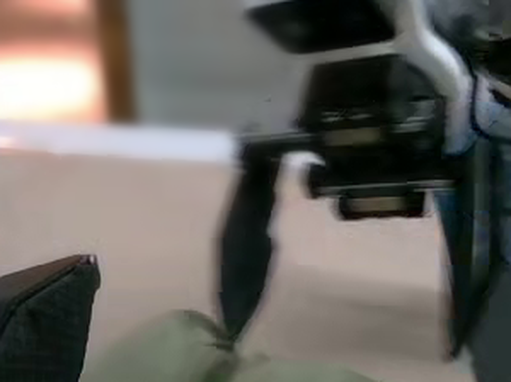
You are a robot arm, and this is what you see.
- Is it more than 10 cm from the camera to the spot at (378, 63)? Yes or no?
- Yes.
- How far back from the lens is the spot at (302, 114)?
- It's 26.7 cm away.
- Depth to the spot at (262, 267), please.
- The depth is 27.8 cm.
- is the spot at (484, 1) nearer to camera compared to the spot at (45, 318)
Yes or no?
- No.
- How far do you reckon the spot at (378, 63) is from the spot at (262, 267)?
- Close to 9.4 cm.
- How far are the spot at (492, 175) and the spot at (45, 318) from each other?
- Straight line: 23.5 cm.
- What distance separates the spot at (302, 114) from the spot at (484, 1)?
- Just about 10.0 cm.
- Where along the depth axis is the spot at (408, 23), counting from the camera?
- It's about 24.3 cm away.
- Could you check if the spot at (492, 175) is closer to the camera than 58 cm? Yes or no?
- Yes.
